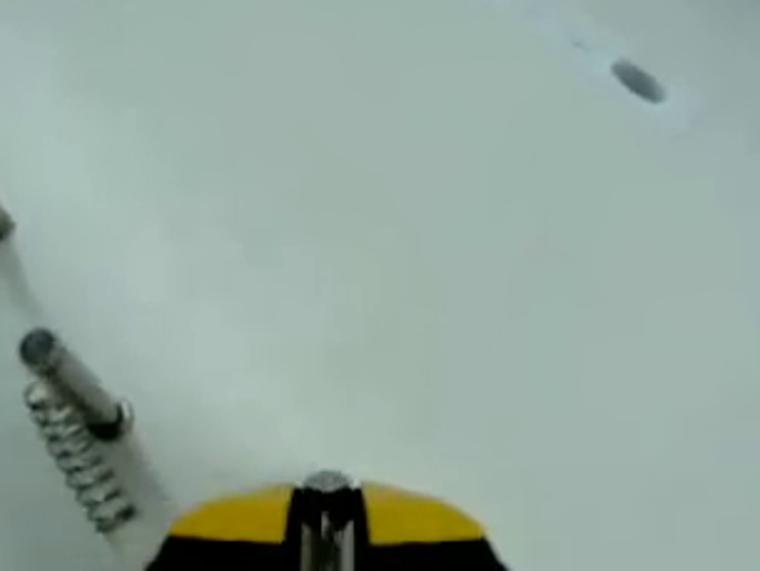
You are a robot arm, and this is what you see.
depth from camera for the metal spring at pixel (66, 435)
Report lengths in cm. Roughly 14.6 centimeters from the viewpoint.
